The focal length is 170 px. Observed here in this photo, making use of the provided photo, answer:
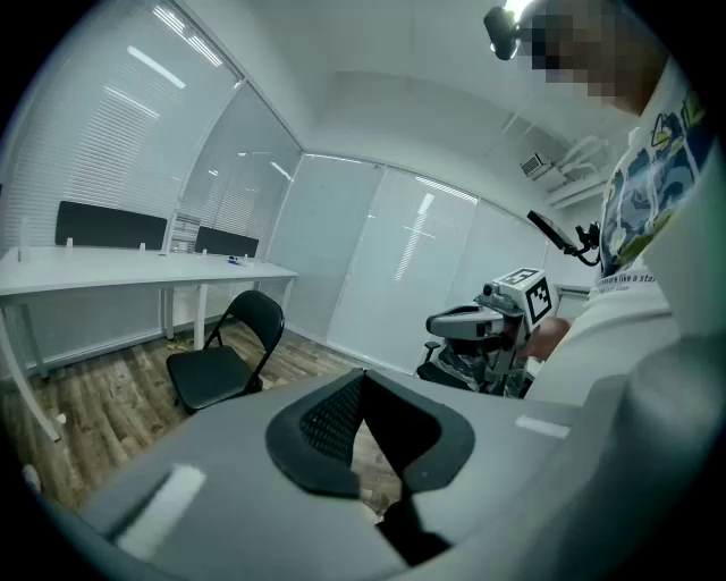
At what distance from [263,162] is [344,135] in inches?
42.84

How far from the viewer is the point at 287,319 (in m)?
2.07

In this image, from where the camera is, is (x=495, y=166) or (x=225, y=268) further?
(x=495, y=166)

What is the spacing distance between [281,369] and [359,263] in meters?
1.32

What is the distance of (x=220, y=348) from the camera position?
0.79 metres

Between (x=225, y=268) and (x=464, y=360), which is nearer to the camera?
(x=225, y=268)

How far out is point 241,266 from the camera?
1338 mm

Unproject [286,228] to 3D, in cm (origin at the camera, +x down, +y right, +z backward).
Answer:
(-74.9, -92.5, -200.0)

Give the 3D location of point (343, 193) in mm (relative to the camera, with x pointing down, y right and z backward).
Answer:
(-1118, -195, -1867)

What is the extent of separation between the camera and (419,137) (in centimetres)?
164.7

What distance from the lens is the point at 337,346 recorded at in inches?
79.15

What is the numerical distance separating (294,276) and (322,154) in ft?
5.32

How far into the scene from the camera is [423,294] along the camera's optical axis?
1.82m

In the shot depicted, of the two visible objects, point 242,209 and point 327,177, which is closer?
point 242,209

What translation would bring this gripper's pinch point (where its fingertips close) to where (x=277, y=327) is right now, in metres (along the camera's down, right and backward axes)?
(0.125, -0.378, -0.605)

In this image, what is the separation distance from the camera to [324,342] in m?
2.03

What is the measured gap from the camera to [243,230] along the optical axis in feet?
5.20

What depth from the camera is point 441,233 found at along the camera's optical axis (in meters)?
1.74

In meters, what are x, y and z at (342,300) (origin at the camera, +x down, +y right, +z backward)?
(0.143, -0.205, -1.960)

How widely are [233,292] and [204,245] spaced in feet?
2.49

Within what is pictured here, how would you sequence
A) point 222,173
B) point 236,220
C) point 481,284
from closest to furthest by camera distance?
point 222,173, point 236,220, point 481,284

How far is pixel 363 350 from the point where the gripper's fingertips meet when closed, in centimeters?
199.5

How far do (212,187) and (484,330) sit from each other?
74.77 inches

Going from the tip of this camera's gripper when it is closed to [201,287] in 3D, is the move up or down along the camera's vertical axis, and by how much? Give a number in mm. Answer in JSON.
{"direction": "up", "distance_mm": 54}

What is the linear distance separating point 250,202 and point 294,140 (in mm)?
1011

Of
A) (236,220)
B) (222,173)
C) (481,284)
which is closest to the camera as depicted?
(222,173)

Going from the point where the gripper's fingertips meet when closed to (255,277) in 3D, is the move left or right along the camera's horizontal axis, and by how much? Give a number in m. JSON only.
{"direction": "left", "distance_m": 0.854}
